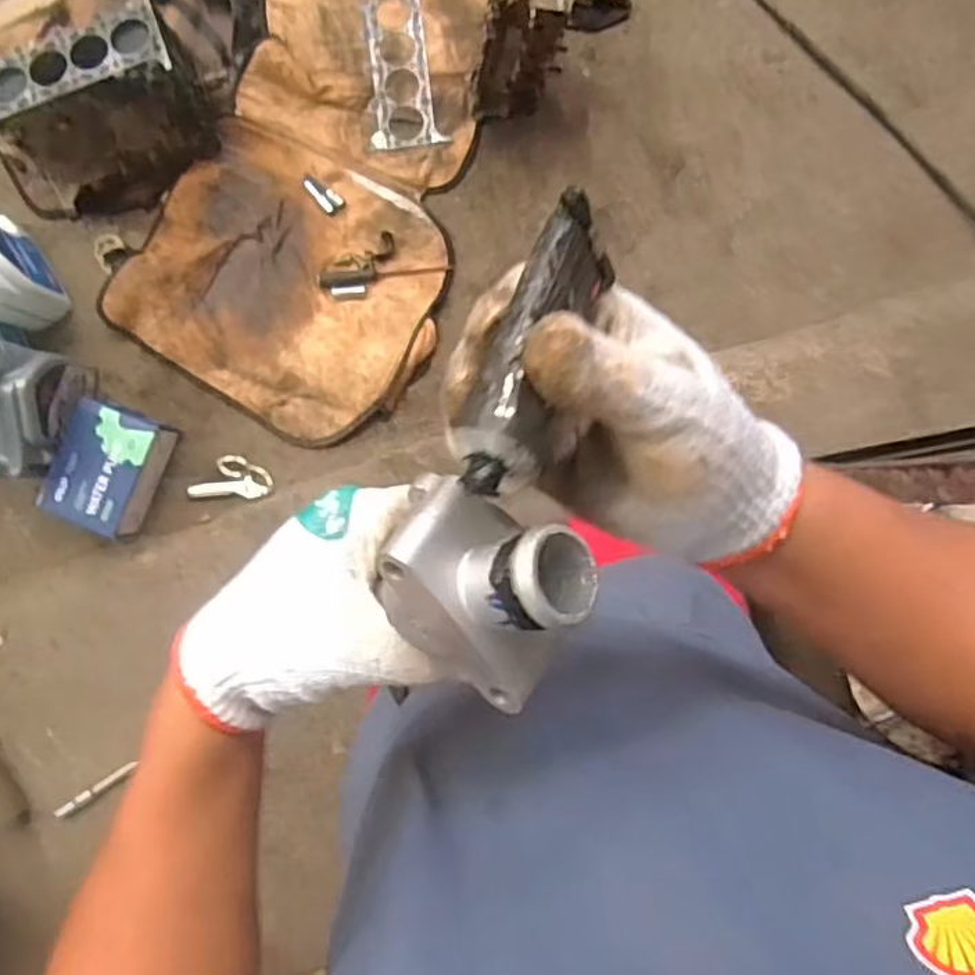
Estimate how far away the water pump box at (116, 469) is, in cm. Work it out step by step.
Edge pixels: (129, 409), (79, 529)
True span ≈ 23.9 cm
Span in the image = √((129 - 79)² + (529 - 409)²) = 130 px
Focal length ≈ 790 px
Distance = focal length · true span / span in the image = 790 · 23.9 / 130 = 145.2 cm
